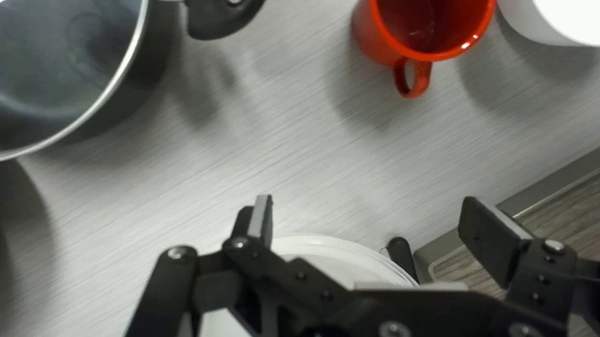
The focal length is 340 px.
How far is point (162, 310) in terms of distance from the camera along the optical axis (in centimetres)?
8.4

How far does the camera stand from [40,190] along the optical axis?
0.32 m

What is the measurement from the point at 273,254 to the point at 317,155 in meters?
0.23

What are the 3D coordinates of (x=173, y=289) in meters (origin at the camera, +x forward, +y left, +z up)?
(0.091, 0.034, -0.032)

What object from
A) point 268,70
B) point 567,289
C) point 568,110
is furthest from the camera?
point 568,110

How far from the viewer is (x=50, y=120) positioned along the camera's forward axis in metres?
0.30

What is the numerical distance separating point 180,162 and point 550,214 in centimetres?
35.5

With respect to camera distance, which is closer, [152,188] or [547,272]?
[547,272]

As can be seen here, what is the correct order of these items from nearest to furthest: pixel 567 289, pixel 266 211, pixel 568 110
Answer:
pixel 567 289, pixel 266 211, pixel 568 110

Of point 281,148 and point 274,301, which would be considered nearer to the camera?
point 274,301

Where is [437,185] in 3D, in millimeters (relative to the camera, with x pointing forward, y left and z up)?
(353, -139, -16)

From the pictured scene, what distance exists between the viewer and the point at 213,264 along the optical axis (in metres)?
0.11

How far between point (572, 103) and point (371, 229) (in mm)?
236

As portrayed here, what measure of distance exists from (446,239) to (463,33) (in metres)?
0.20

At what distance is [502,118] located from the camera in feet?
1.13

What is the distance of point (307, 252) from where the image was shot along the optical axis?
29.3 cm

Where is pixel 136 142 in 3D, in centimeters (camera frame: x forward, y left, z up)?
(32.3, 15.5, 2.5)

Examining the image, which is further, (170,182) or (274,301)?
(170,182)

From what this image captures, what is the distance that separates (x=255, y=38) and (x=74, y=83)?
0.17 metres

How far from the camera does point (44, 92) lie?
0.31 m

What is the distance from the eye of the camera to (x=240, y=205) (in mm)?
342

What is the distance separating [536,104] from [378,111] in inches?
6.28

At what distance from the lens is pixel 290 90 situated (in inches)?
12.80
